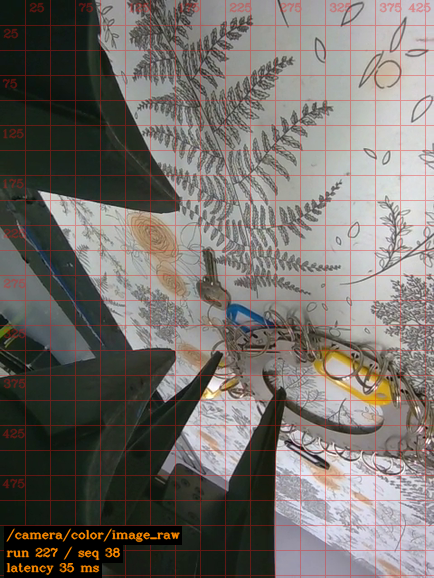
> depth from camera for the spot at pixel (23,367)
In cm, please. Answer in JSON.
{"result_cm": 77}
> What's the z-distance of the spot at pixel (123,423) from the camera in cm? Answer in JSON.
{"result_cm": 9}
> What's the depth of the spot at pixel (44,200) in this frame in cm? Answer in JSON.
{"result_cm": 28}
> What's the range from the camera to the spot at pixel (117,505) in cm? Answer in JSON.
{"result_cm": 16}
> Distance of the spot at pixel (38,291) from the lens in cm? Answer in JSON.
{"result_cm": 48}
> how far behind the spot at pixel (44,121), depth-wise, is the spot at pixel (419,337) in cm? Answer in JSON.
{"result_cm": 10}
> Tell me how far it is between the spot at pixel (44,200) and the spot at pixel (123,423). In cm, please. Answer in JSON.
{"result_cm": 24}
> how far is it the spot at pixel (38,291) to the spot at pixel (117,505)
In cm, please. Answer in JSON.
{"result_cm": 39}
